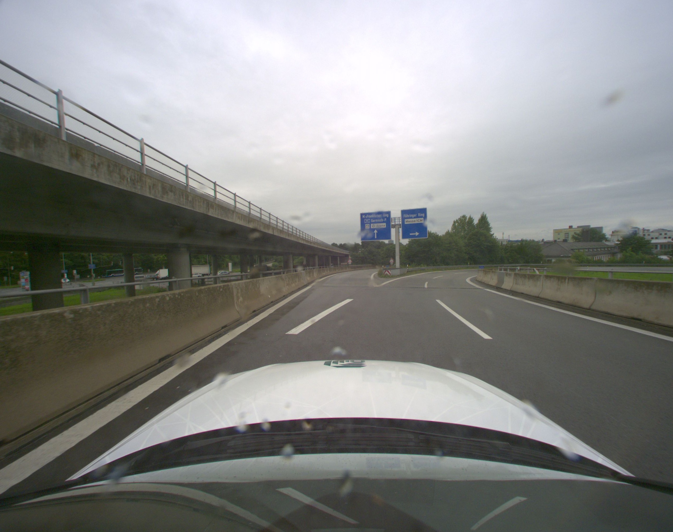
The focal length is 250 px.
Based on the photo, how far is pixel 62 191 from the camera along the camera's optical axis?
7.28 m

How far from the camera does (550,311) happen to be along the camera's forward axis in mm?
8055

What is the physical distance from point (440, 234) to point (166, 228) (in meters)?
50.7

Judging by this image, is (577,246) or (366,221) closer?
(366,221)

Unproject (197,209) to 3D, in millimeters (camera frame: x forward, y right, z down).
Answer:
(10642, -6078, -2287)

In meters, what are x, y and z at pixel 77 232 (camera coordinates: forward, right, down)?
(9.33, -9.78, -1.15)

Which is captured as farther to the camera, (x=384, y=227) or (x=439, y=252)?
(x=439, y=252)

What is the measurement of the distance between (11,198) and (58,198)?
94 centimetres

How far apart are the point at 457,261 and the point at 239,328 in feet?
187

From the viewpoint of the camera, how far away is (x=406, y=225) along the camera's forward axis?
121 ft

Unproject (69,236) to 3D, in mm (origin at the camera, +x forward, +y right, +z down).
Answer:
(9101, -9834, -1011)

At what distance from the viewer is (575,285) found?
29.2 ft

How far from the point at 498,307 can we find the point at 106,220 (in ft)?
50.8

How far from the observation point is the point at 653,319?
6039 millimetres

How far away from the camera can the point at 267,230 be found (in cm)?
2013

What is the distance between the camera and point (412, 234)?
121 feet

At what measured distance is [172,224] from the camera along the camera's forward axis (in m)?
12.2

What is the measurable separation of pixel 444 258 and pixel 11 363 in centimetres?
5569

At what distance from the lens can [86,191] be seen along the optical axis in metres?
7.54

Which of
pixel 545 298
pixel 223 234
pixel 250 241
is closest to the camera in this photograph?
pixel 545 298

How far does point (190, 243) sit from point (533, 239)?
248ft

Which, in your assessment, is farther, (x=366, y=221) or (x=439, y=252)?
(x=439, y=252)

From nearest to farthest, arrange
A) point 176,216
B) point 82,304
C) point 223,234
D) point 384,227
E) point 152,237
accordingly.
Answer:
point 82,304 < point 176,216 < point 152,237 < point 223,234 < point 384,227
